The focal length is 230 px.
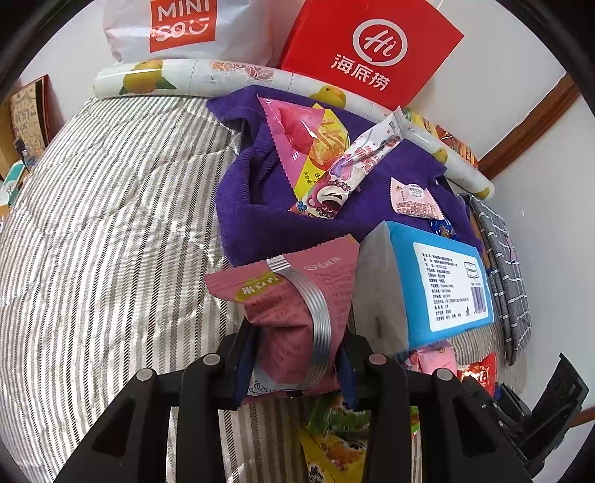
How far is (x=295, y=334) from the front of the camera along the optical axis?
0.079m

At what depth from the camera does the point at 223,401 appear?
0.192 feet

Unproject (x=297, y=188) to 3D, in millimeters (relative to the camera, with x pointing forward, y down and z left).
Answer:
(183, -59, -3)

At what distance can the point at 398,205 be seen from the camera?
25.0cm

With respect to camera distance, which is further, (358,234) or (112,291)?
(358,234)

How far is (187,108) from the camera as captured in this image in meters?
0.213

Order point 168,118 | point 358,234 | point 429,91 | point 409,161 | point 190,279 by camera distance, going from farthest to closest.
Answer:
point 429,91 → point 409,161 → point 168,118 → point 358,234 → point 190,279

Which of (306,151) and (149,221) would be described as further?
(306,151)

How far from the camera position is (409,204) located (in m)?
0.244

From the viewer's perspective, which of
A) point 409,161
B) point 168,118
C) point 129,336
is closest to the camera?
point 129,336

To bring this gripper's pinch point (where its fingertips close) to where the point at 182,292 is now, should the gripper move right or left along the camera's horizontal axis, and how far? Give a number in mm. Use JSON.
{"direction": "left", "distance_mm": 72}

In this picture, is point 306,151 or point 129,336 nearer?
point 129,336

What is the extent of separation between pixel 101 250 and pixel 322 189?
0.559ft

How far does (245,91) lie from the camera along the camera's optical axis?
20.5 centimetres

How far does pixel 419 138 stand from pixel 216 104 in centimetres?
32.0

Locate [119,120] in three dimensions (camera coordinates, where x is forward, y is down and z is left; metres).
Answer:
(0.172, -0.163, 0.204)

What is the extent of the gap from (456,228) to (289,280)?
0.308 metres

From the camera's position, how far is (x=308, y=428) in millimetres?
109

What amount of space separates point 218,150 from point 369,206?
6.59 inches

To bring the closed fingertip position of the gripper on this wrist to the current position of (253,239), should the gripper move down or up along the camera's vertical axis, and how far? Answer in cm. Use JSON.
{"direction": "up", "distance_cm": 4.7}

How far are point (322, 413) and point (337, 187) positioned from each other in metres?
0.149

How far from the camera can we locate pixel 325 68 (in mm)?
249

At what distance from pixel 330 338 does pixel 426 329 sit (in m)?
0.080

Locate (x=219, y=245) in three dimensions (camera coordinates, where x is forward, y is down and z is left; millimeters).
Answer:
(159, -9, 53)

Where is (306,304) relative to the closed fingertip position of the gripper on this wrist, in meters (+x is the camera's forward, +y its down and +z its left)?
(-0.048, -0.018, -0.005)

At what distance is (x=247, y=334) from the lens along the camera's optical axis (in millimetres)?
87

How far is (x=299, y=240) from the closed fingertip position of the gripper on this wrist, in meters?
0.050
